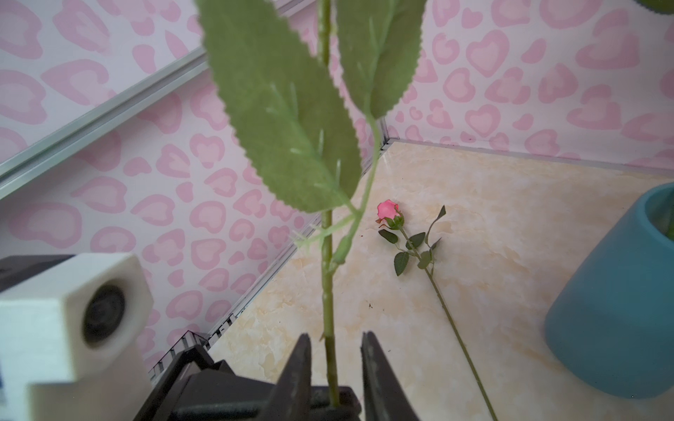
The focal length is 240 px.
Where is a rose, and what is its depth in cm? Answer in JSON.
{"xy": [389, 214], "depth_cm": 48.0}
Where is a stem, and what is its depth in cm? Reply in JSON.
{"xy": [429, 274], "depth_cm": 40.6}
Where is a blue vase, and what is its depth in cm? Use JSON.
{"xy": [609, 319], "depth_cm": 19.4}
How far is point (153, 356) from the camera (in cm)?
50.7
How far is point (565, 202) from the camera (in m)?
0.402
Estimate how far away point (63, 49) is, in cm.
32.3
